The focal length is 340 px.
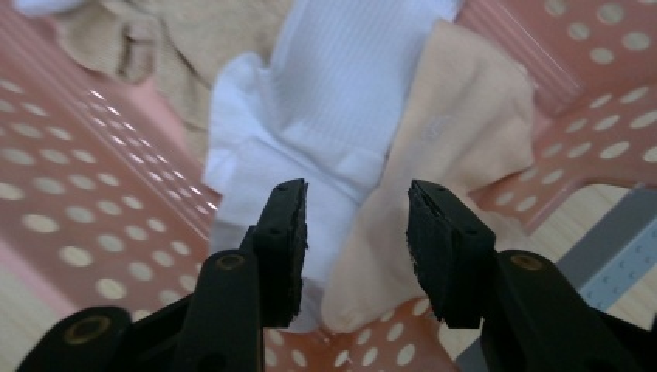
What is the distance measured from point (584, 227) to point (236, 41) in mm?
195

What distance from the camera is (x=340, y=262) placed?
15.5cm

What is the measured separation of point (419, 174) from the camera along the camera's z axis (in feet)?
0.462

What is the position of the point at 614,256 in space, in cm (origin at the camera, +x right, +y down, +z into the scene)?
(7.9, 2.0, 9.2)

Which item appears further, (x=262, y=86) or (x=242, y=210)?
(x=242, y=210)

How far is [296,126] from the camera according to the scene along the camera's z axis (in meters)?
0.145

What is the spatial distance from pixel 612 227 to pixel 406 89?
9.3 centimetres

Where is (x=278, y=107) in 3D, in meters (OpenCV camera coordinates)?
(-0.020, -0.032, 0.136)

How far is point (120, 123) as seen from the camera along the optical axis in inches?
6.70

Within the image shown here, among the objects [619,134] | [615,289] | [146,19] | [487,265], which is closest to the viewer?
[487,265]

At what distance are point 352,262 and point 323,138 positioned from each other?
58 millimetres

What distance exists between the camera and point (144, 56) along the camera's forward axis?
16.0 cm

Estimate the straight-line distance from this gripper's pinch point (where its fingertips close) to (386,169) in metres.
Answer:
0.045

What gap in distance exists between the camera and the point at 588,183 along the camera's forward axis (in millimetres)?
120

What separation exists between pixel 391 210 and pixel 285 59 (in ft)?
0.248

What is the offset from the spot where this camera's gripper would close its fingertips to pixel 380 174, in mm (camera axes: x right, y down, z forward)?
(15, -12, 43)

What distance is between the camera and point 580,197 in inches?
6.83

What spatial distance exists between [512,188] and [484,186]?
0.012 meters

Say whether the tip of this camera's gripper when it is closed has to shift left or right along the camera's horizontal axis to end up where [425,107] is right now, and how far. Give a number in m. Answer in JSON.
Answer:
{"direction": "right", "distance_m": 0.033}

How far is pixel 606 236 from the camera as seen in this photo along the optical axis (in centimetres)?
9.8

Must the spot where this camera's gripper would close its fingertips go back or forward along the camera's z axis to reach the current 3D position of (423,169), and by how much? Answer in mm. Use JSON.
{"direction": "forward", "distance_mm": 29}

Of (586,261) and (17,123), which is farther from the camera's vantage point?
(17,123)

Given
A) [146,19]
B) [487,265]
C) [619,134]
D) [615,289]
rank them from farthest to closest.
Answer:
[146,19] > [619,134] > [615,289] > [487,265]

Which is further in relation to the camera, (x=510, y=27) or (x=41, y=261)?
(x=510, y=27)

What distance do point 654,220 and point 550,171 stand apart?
0.052m

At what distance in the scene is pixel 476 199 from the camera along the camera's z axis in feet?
0.539

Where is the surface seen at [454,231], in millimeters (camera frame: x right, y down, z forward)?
(28, 10, 73)
